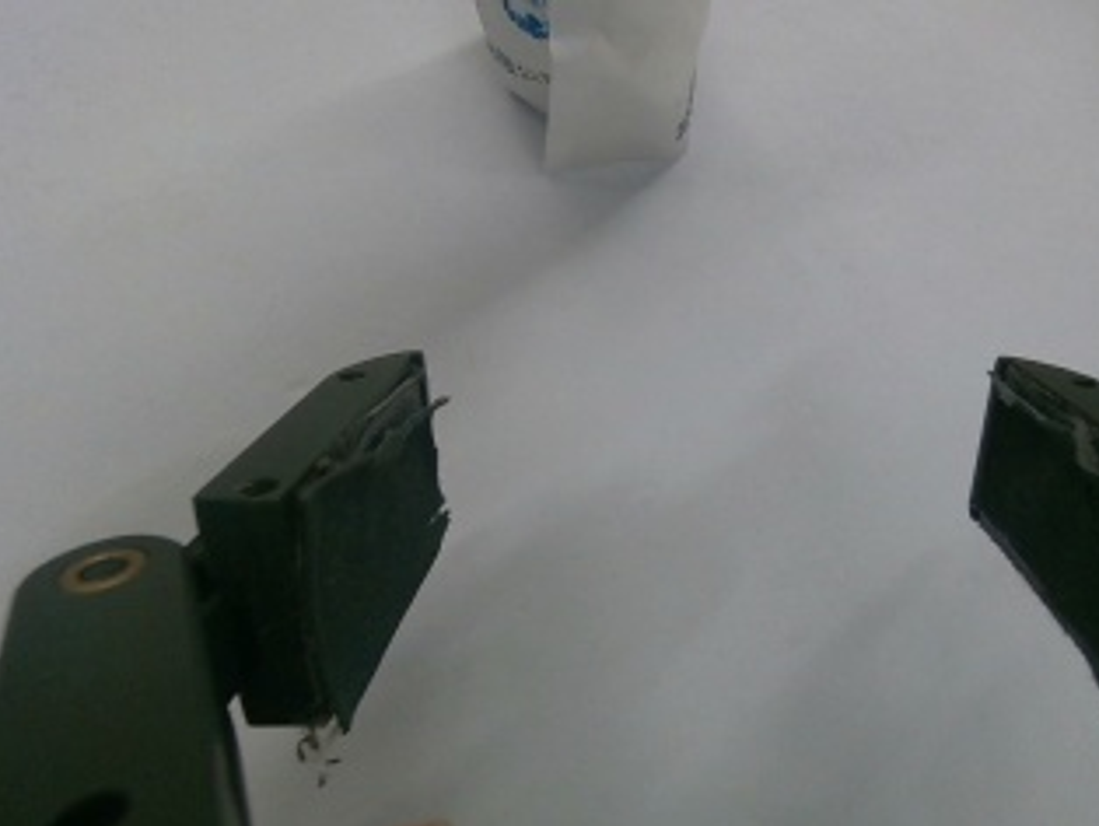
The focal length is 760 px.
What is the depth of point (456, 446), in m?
0.132
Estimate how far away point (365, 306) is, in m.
0.143
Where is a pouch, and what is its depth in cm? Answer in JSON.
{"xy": [596, 71], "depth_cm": 14.2}
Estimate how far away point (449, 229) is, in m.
0.155
